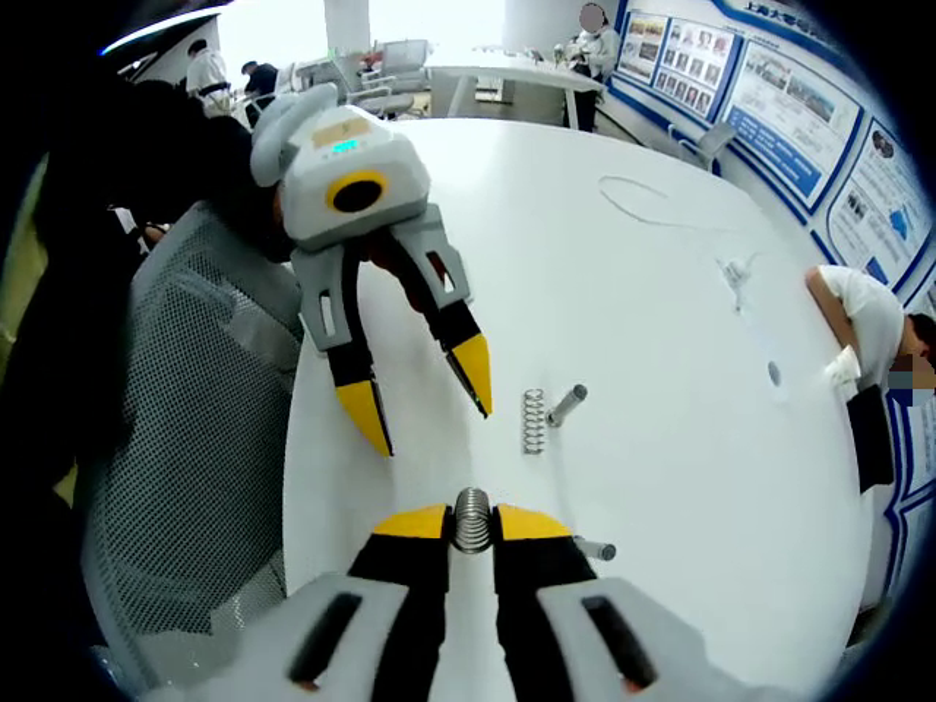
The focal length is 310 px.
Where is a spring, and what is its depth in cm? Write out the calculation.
Location: (534, 398)
Opposite edges: (533, 389), (533, 454)
Size in the image = 454 - 389 = 65 px
Real size ~ 5.3 cm
Depth = focal length * real size / size in the image = 310 * 5.3 / 65 = 25.3 cm
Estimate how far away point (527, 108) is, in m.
2.211
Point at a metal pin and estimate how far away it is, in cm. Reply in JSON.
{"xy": [574, 398], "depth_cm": 19.5}
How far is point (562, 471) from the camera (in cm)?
22.6
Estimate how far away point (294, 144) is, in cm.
9.4
